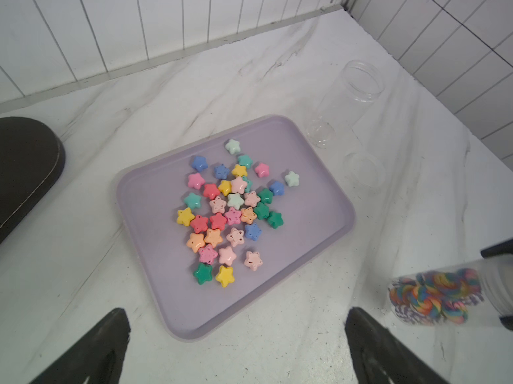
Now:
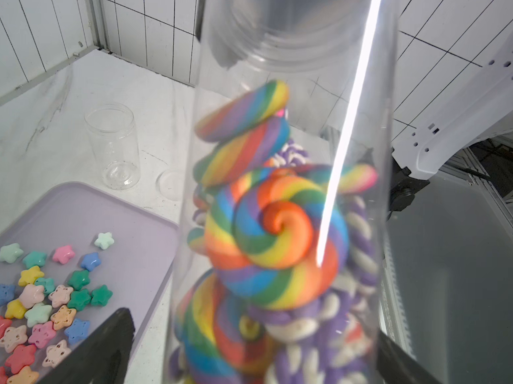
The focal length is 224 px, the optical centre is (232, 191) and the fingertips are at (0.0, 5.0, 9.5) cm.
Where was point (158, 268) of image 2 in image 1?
[321, 231]
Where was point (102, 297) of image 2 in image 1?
[276, 221]
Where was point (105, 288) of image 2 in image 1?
[280, 216]
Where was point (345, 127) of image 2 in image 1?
out of view
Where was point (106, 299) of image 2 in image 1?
[277, 224]
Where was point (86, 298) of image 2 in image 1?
[266, 213]
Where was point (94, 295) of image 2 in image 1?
[272, 216]
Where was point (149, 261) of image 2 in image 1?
[316, 220]
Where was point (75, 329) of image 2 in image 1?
[253, 229]
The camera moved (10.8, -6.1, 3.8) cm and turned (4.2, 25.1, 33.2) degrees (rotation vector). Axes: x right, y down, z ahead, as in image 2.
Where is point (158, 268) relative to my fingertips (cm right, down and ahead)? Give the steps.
Match in image 1: (321, 231)
Lens distortion: small
Without the rotation = (321, 231) rotated by (-4.2, -25.1, -33.2) degrees = (235, 219)
Disparity in x = 235 - 158 = 77 px
Pixels from centre = 235 - 232 = 3 px
Depth = (focal length * move right - pixels from centre * move ahead) / disparity = (224 * 10.8 - 3 * 3.8) / 77 = (2419.2 - 11.4) / 77 = 2407.8 / 77 = 31.3 cm
Right of the camera: about -10.3 cm
Down from the camera: about 10.1 cm
Offset = (right, down, depth) - fingertips = (-10.3, 10.1, 31.3) - (0.0, 5.0, 9.5) = (-10.3, 5.1, 21.8) cm
Would the fingertips close on that exact spot? no
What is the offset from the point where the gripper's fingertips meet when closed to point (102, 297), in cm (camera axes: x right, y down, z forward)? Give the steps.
Match in image 1: (276, 221)
Lens distortion: small
Without the rotation = (276, 221) rotated by (-4.2, -25.1, -33.2) degrees = (196, 236)
Disparity in x = 196 - 102 = 94 px
Pixels from centre = 196 - 232 = -36 px
Depth = (focal length * move right - pixels from centre * move ahead) / disparity = (224 * 10.8 - (-36) * 3.8) / 94 = (2419.2 - (-136.8)) / 94 = 2556 / 94 = 27.2 cm
Right of the camera: about -15.8 cm
Down from the camera: about 12.0 cm
Offset = (right, down, depth) - fingertips = (-15.8, 12.0, 27.2) - (0.0, 5.0, 9.5) = (-15.8, 7.0, 17.7) cm
Would the fingertips close on that exact spot? no
